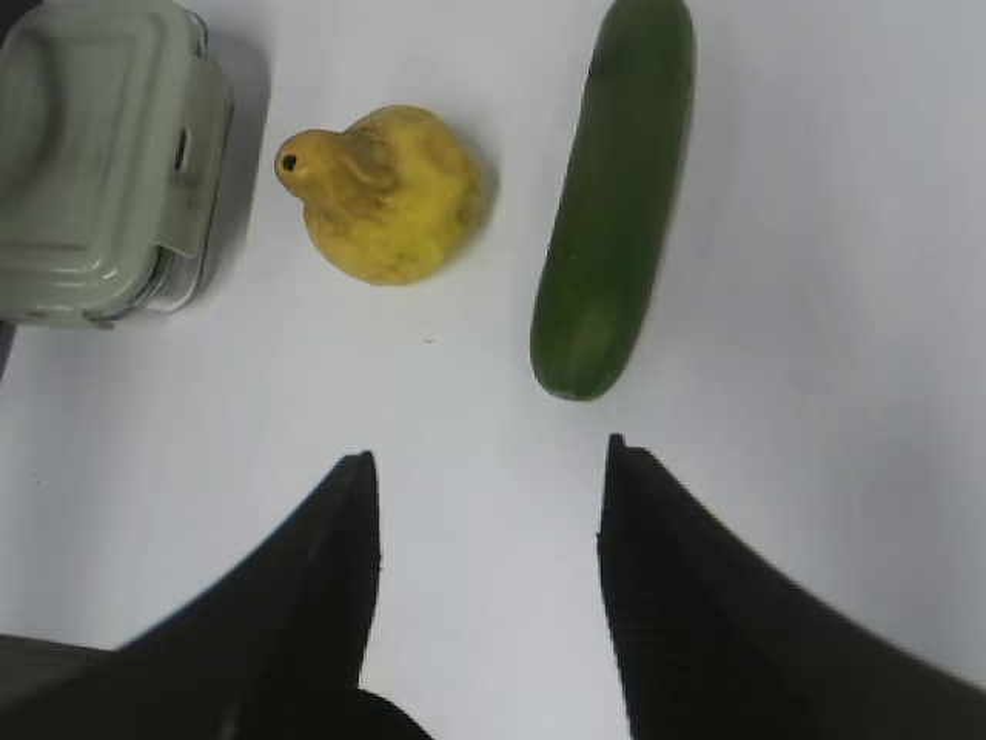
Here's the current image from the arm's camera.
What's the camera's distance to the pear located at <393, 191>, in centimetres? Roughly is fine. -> Roughly 28 cm.
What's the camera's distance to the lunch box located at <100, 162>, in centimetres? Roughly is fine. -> Roughly 31 cm.
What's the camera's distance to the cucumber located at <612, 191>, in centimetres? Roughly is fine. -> Roughly 29 cm.
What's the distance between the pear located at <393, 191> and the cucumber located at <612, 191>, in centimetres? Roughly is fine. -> Roughly 8 cm.
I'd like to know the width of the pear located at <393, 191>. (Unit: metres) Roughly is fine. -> Roughly 0.07 m.
